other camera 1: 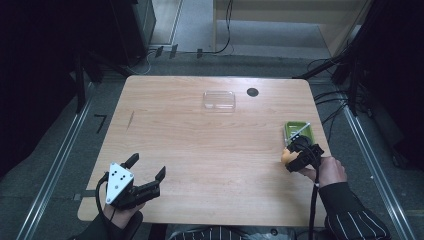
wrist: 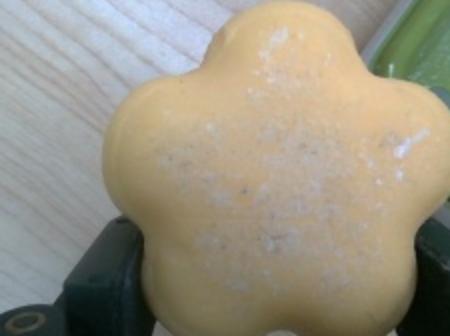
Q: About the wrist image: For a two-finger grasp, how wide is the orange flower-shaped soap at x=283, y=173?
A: 0.060m
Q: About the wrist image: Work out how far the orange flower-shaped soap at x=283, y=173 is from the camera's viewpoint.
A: 0.070m
